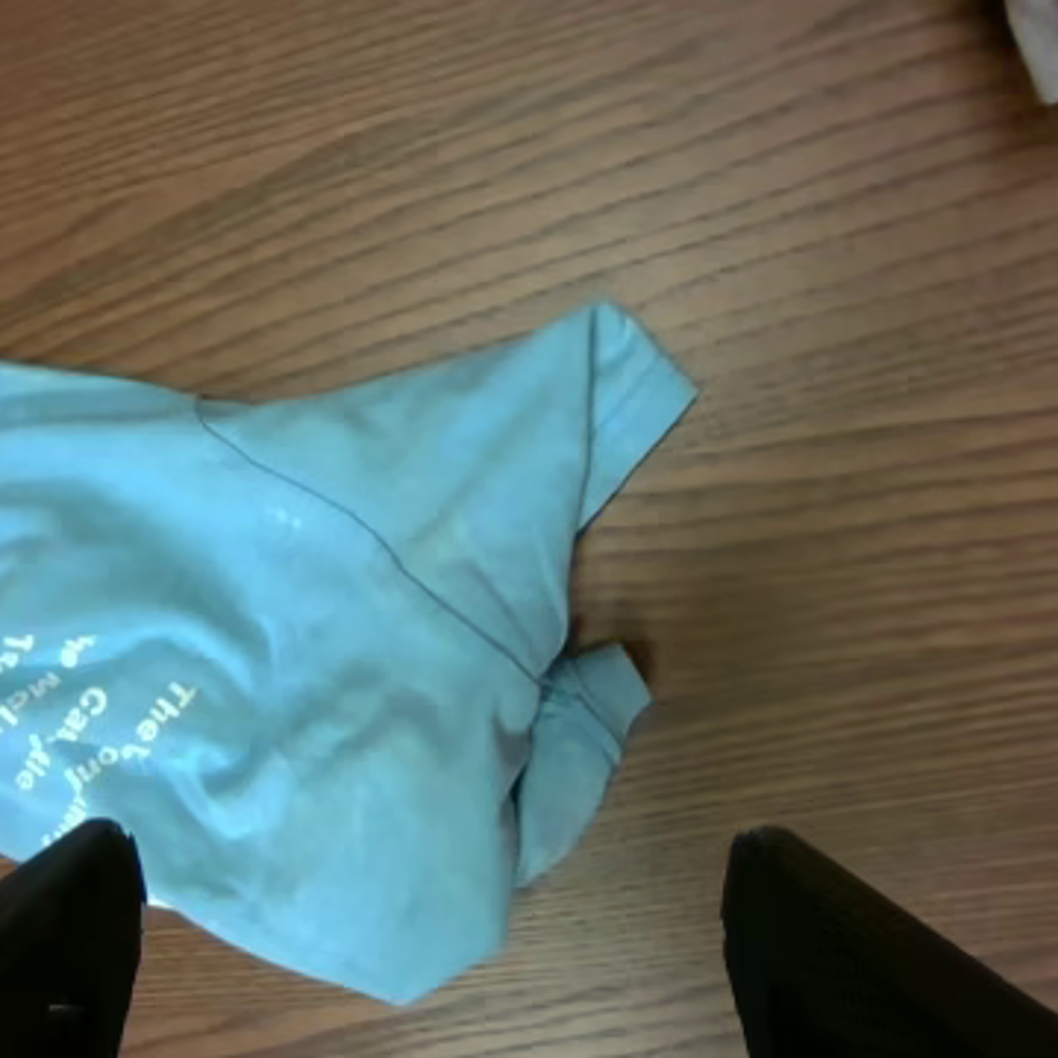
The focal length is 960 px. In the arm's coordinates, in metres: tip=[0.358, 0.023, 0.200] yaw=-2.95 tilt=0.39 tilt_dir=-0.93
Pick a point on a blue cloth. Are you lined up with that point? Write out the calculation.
Blue cloth: pixel (4, 598)
Spot straight below the gripper: (547, 593)
Gap right in the picture: about -0.169 m
Gap up in the picture: about -0.005 m
Picture right, in the arm's axes = (cos(yaw), sin(yaw)) = (cos(-2.95), sin(-2.95)) = (-0.982, -0.190)
Picture up, in the arm's axes = (-sin(yaw), cos(yaw)) = (0.190, -0.982)
Move = gap right * picture right + gap up * picture up = -0.169 * (-0.982, -0.190) + (-0.005) * (0.190, -0.982) = (0.165, 0.037) m
Target = tip + move = (0.358, 0.023) + (0.165, 0.037) = (0.523, 0.060) m
Length of the move = sqrt(0.165^2 + 0.037^2) = 0.169 m
Lined up (within 0.02 m)? 0.169 >= 0.02, so no
